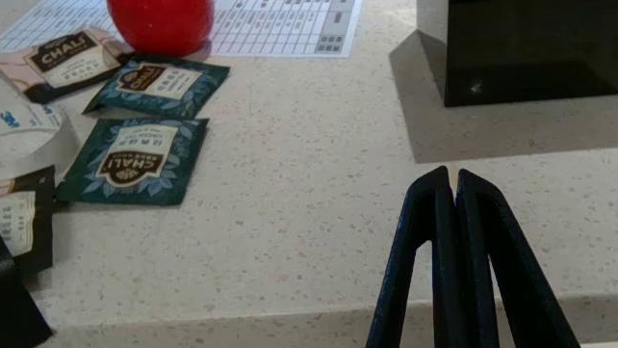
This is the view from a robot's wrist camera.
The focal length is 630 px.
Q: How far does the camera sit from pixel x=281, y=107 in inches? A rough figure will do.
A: 18
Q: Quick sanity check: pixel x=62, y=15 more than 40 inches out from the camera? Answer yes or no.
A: No.
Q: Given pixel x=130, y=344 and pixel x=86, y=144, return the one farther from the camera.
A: pixel x=86, y=144
